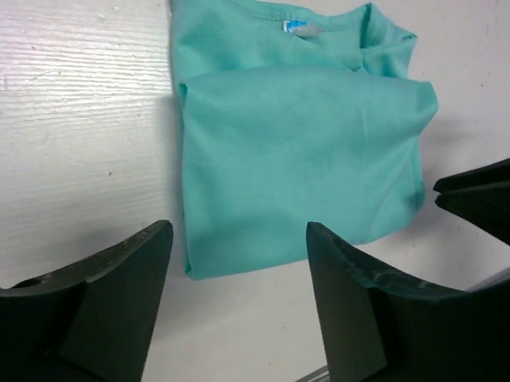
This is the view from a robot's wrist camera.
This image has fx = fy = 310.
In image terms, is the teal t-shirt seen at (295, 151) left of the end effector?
nope
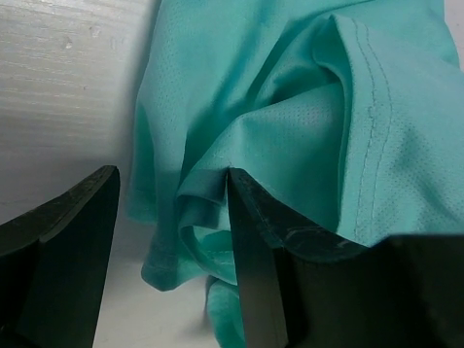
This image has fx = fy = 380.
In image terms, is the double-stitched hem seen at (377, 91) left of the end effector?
nope
